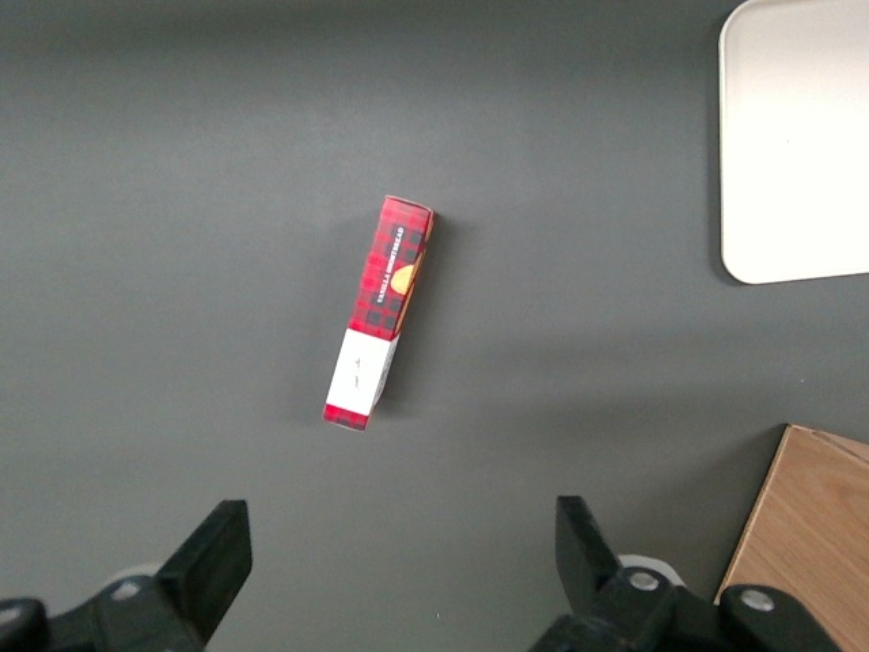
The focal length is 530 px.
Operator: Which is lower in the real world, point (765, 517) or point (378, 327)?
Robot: point (765, 517)
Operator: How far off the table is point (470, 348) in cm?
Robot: 0.0 cm
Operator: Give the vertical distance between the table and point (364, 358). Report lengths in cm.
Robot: 8.3 cm
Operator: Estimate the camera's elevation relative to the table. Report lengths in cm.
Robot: 55.3 cm
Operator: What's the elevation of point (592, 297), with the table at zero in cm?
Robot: 0.0 cm
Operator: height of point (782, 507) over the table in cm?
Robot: 5.0 cm
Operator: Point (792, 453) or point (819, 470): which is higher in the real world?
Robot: point (819, 470)
